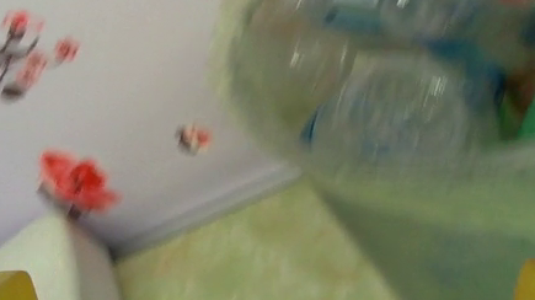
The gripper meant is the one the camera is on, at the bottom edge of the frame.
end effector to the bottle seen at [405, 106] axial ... 152 millimeters
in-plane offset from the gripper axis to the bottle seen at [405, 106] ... 69 millimeters to the right / 33 millimeters down
